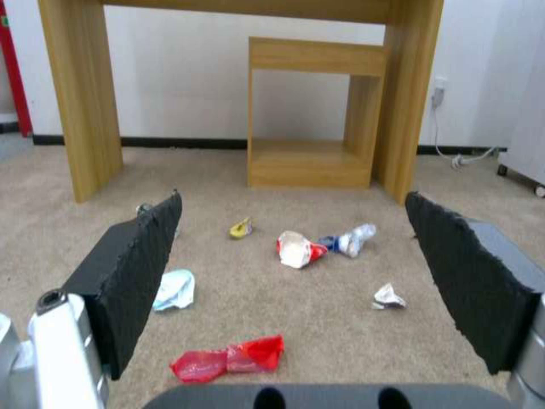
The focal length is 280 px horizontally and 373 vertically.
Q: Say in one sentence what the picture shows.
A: The picture shows a robotic gripper's view of crumpled litter on a carpeted floor in front of wooden furniture.
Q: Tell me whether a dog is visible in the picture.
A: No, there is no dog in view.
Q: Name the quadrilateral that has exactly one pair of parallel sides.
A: A trapezoid (trapezium)
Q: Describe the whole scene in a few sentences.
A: A gripper with two dark, textured fingers faces a beige carpeted floor scattered with crumpled wrappers and other small litter. Behind the litter stands a wooden desk-like piece of furniture with a smaller open wooden frame beneath it. A white wall with a dark baseboard runs along the back.
Q: farther from camera: the spot at pixel (472, 208) than the spot at pixel (417, 317)?
A: yes
Q: Check which of the spot at pixel (453, 189) and the spot at pixel (170, 111) is farther from the camera.
A: spot at pixel (170, 111)
Q: how about the red wrapper seen at (227, 358), is it farther than 40 centimeters from the camera
A: yes
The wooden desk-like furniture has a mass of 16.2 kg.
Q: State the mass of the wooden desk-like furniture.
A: 16.2 kg
